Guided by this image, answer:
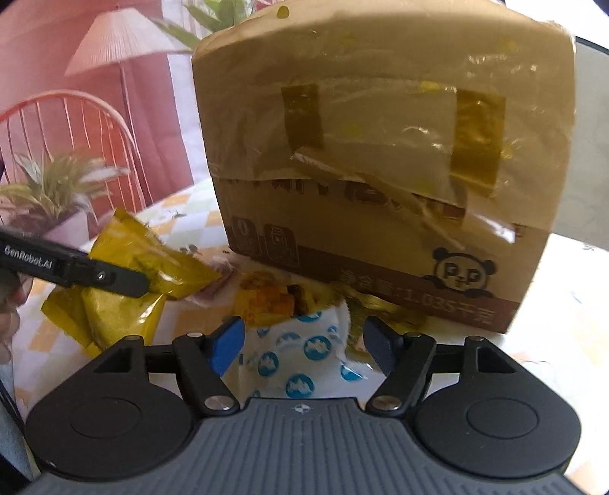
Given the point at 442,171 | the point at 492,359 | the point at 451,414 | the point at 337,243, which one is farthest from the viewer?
the point at 337,243

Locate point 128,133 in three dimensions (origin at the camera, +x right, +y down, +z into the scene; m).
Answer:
(-0.342, -0.237, 0.447)

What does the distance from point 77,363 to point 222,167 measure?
0.24 metres

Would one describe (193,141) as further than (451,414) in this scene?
Yes

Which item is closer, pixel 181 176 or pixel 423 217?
pixel 423 217

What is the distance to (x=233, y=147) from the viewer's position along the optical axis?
0.23 metres

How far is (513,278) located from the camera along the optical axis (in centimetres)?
15.1

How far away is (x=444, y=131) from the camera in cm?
13.2

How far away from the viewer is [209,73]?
0.20m

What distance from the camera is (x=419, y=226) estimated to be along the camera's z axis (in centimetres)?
17.4

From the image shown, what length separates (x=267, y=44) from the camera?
15.4cm

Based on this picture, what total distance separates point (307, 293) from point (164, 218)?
31.9 cm

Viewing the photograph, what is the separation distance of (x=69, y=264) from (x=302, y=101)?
0.596 ft

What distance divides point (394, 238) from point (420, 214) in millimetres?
27

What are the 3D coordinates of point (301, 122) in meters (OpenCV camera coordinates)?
(-0.001, -0.088, 0.177)

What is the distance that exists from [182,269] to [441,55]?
22.6 centimetres

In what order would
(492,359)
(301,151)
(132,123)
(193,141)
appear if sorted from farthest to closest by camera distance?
(193,141)
(132,123)
(301,151)
(492,359)

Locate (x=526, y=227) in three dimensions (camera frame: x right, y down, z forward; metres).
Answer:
(0.133, -0.015, 0.130)

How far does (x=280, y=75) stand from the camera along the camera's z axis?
164mm

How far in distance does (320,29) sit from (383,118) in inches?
2.69

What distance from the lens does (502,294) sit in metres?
0.16

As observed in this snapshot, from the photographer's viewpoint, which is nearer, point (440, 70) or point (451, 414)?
point (451, 414)

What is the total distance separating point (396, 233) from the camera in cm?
18.7
